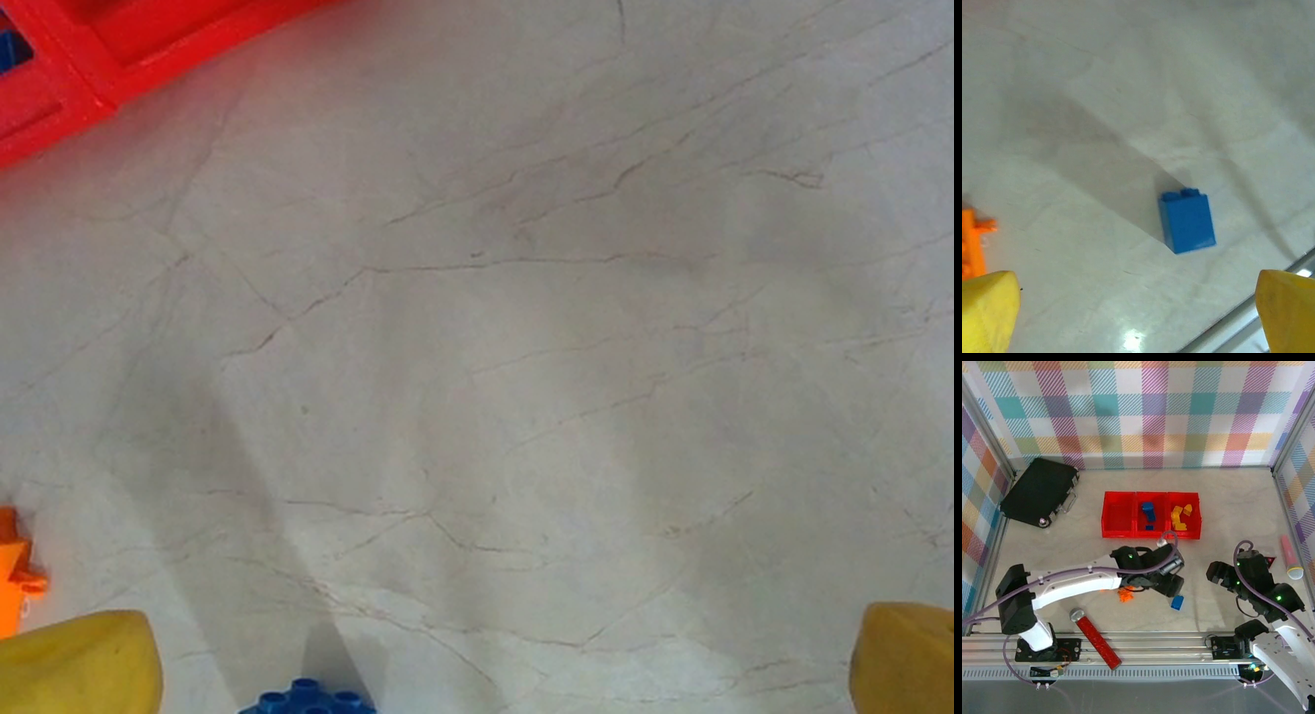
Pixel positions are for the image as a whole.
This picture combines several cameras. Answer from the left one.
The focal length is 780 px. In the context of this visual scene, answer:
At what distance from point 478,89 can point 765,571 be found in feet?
0.575

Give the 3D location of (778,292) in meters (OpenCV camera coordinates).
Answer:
(0.084, -0.018, 0.214)

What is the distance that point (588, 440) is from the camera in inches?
9.12

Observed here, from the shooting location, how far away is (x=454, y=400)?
0.251m

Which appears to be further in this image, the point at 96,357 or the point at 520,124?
the point at 96,357

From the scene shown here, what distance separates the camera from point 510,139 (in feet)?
0.829

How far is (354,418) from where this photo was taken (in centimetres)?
26.5

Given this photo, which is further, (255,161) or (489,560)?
(255,161)

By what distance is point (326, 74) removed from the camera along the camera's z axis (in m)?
0.287

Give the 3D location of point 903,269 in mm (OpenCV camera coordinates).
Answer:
(113, -23, 202)

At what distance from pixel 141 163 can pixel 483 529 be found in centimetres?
21.0

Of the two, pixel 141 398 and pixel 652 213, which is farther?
pixel 141 398

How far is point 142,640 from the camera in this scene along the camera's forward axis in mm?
90

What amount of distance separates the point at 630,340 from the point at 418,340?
0.071m

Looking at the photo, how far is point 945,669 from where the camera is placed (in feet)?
0.245

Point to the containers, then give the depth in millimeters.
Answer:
[167,2], 261 millimeters

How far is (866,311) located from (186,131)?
25.8 cm

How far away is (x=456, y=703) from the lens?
0.786 ft
